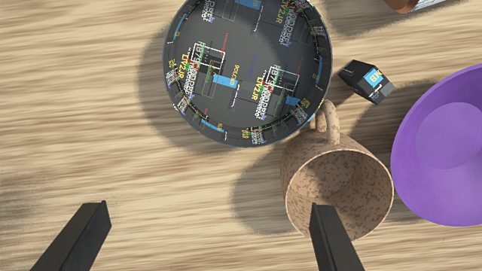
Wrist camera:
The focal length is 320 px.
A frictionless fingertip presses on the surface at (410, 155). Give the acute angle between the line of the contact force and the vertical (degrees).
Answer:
42
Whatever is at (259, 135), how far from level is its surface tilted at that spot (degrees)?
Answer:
89
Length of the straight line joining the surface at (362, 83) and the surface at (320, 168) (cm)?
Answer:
11.1
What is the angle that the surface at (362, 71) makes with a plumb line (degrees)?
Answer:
0
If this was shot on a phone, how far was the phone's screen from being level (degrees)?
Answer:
19
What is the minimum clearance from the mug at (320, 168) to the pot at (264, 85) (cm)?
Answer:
0.4
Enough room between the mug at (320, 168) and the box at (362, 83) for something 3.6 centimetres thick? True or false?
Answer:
False.
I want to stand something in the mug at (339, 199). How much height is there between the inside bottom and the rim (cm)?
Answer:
7.1
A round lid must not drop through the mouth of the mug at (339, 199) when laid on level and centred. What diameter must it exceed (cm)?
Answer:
8.7
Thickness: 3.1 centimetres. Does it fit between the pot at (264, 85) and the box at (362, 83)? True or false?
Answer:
False.
